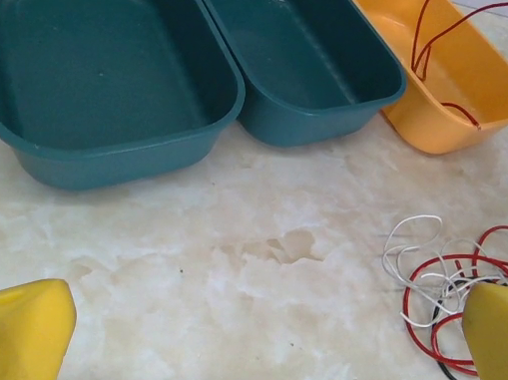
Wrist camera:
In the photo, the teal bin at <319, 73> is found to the right of the gripper.
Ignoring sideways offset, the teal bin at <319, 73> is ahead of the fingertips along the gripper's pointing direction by fourteen inches.
